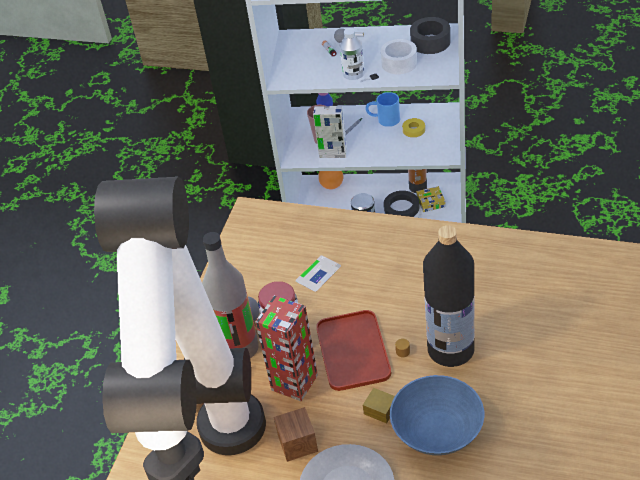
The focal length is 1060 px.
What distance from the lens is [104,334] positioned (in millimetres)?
3224

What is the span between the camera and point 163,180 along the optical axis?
53.33 inches

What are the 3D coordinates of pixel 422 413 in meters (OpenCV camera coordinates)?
(0.182, 0.309, 1.889)

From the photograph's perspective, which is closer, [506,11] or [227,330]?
[227,330]

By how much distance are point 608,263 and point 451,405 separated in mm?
466

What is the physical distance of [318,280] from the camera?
2.145m

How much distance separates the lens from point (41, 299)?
3.354 meters

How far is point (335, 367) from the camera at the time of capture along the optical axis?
1984 millimetres

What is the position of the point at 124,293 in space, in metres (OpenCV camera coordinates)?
(-0.249, 0.068, 1.352)

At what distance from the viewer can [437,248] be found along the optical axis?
1.789 m

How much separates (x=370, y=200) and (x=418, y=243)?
115.1 cm

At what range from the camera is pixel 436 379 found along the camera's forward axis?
1887 mm

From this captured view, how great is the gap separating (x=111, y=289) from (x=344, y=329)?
148.5 cm

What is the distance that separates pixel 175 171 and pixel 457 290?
2071mm

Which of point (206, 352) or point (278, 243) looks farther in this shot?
point (278, 243)

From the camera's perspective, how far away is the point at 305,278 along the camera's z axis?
215.2 centimetres

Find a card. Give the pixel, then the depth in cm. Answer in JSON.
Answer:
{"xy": [318, 273], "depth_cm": 215.8}

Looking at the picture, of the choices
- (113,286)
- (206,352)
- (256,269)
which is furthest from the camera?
(113,286)
